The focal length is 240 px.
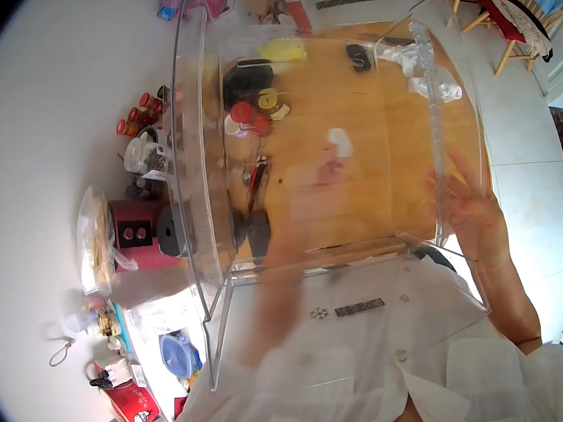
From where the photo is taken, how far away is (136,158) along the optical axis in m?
0.60

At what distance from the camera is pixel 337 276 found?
314 millimetres

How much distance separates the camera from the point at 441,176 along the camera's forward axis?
23.3 centimetres

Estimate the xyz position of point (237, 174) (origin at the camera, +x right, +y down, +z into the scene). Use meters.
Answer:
(-0.145, -0.119, 0.751)

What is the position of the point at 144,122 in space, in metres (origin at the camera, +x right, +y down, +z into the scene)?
(-0.644, -0.411, 0.900)

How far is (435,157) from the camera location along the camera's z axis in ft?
0.77

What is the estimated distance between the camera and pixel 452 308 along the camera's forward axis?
0.20 m

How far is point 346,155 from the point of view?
33.5 cm

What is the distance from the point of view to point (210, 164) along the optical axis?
2.391 ft

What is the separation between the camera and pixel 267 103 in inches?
25.11

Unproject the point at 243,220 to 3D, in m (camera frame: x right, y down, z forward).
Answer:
(-0.121, 0.030, 0.736)

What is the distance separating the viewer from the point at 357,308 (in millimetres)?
232
